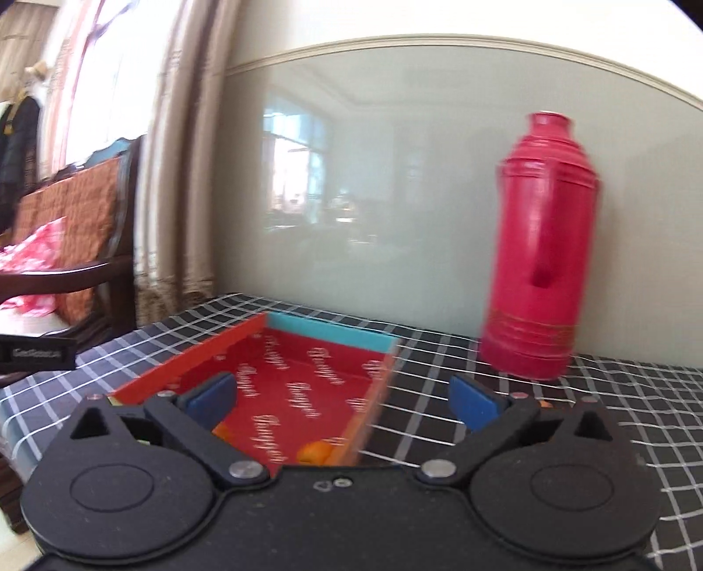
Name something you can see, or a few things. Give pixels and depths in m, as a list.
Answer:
- red flask (542, 259): 0.324 m
- red box (303, 386): 0.337 m
- checked tablecloth (419, 401): 0.327 m

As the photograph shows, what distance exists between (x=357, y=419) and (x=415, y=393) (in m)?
0.16

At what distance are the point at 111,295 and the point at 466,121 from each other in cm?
82.5

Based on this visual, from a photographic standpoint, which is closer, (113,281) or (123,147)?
(113,281)

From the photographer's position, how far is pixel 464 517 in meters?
0.04

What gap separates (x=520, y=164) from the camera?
338 mm

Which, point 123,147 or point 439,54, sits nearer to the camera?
point 439,54

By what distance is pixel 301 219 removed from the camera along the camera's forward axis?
2.037 ft

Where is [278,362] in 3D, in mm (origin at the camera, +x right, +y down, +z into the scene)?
(-78, 77, 382)

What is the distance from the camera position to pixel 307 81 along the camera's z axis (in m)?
0.56

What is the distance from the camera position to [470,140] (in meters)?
0.47

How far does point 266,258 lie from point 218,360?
38.8cm

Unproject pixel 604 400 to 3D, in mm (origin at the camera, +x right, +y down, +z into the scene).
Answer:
(331, 130, 301)

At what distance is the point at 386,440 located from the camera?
0.27m

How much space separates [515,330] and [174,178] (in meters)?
0.66

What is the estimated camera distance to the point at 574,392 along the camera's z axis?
32.7 cm

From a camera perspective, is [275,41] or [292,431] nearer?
[292,431]

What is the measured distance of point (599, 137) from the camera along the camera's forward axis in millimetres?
373
